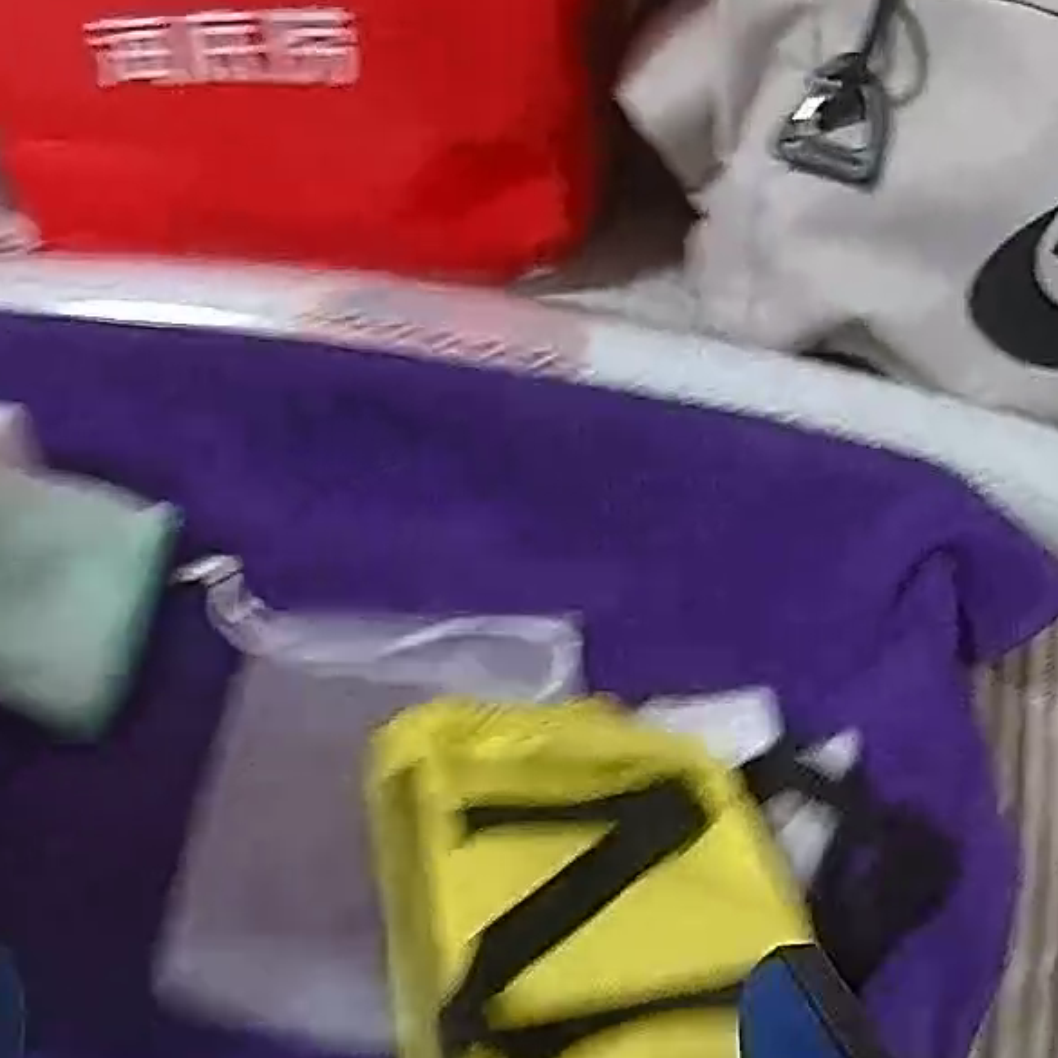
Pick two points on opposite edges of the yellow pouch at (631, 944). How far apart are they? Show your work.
Real span ≈ 7.7 cm
Edge pixels: (392, 971), (807, 926)
Span in the image = √((807 - 392)² + (971 - 926)²) = 417 px
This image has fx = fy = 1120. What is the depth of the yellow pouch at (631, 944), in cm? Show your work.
Distance = focal length · real span / span in the image = 1120 · 7.7 / 417 = 20.7 cm
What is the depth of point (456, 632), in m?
0.27
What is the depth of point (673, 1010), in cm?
17.7
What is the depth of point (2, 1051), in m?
0.10
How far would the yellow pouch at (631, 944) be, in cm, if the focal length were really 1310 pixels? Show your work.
Distance = focal length · real span / span in the image = 1310 · 7.7 / 417 = 24.2 cm
